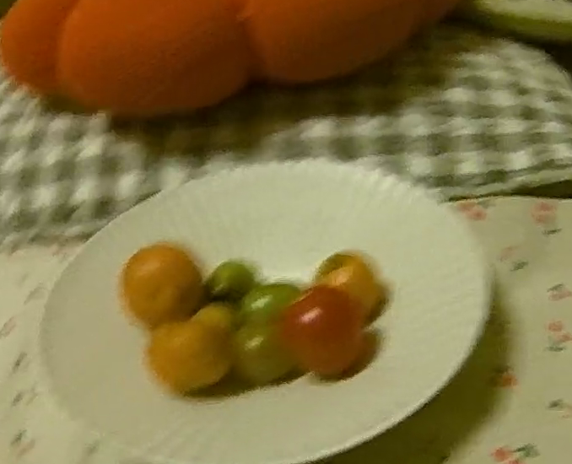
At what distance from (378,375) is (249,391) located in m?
0.06

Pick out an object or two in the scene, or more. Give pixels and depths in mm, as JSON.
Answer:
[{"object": "plate", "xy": [375, 430], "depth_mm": 209}]

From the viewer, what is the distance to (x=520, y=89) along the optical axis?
41.6 centimetres

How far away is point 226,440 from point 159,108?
0.23 meters

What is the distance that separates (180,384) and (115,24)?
0.23m

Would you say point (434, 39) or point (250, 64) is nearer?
point (250, 64)

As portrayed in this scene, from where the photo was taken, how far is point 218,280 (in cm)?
31.1

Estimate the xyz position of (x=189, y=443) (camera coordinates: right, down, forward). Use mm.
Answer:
(-36, 79, 226)

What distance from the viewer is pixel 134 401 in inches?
10.09

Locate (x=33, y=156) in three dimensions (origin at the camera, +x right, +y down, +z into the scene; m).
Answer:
(-0.177, -0.059, 0.424)

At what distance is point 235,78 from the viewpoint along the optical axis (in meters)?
0.39

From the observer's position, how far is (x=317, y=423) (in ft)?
0.76

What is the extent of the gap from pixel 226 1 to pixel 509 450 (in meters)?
0.29

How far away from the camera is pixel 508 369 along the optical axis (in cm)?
27.4

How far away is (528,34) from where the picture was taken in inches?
19.91

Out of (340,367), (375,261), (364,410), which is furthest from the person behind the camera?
(375,261)

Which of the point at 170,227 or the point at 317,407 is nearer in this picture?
the point at 317,407

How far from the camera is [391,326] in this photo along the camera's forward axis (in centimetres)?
28.2
